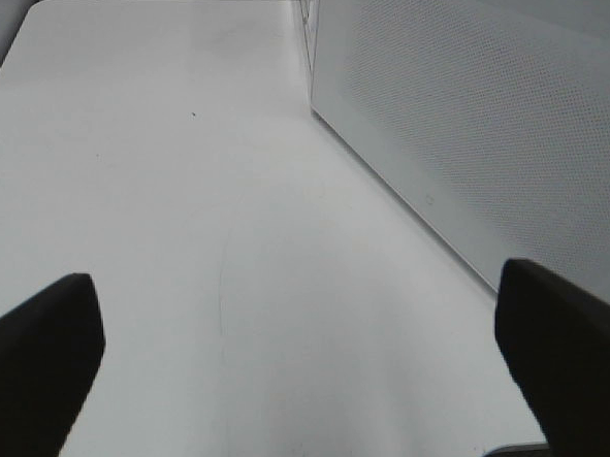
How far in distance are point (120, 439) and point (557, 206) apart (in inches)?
12.41

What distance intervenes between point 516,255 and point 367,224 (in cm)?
13.1

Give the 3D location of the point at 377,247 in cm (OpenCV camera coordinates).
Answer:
(6.3, 1.6, 44.3)

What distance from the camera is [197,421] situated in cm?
34.9

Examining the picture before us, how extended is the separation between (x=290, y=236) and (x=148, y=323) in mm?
136

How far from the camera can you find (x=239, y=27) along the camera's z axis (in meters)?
0.634

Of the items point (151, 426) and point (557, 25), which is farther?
point (151, 426)

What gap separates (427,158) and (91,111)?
348 millimetres

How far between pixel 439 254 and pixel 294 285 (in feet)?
0.423

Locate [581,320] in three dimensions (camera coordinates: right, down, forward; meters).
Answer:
(0.049, 0.016, 0.093)

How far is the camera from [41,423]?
3.85 inches

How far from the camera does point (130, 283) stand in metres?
0.408

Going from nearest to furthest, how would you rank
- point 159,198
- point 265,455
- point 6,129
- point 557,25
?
point 557,25
point 265,455
point 159,198
point 6,129

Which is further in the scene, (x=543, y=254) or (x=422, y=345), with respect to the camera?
(x=422, y=345)

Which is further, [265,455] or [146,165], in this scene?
[146,165]

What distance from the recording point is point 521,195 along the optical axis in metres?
0.339

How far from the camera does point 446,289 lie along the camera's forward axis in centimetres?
42.1

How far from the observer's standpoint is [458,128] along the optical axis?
1.185ft

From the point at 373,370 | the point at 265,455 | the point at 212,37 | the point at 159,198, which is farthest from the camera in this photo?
the point at 212,37

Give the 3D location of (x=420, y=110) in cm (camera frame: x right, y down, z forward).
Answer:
(8.8, -9.0, 38.7)

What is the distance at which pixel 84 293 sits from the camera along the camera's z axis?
0.372ft

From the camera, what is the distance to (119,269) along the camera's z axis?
41.6 cm

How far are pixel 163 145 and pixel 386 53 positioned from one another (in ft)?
0.781
